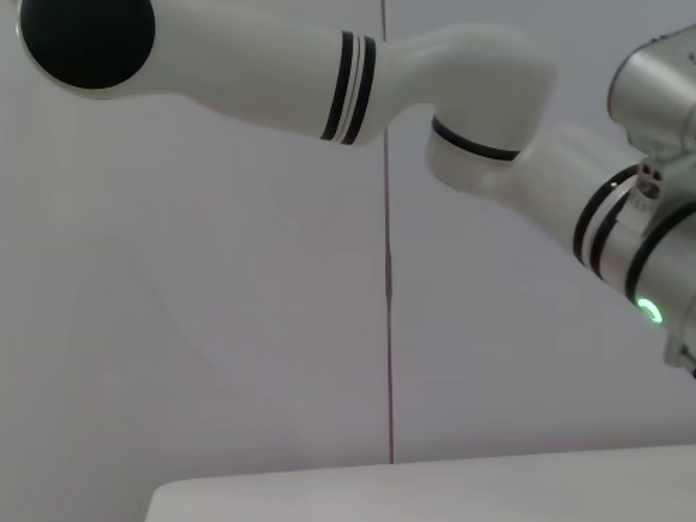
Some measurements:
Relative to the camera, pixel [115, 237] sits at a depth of 80.1cm.
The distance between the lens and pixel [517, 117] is 50.4cm.
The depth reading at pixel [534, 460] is 82.6cm.
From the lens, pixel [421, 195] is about 82.4cm away.
